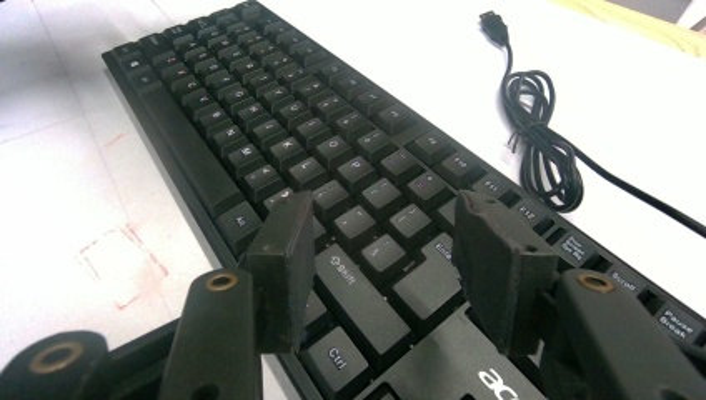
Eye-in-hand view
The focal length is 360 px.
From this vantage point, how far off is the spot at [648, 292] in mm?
132 millimeters.
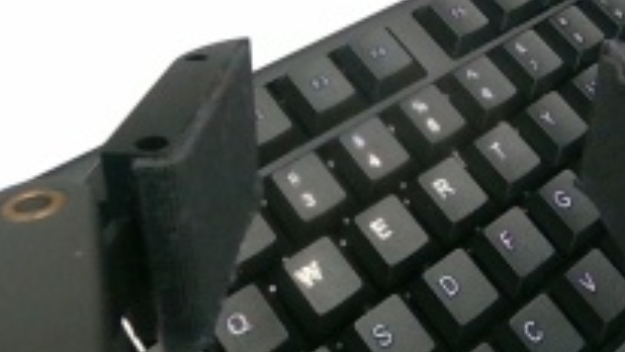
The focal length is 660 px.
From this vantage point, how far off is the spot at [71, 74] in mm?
184 millimeters.
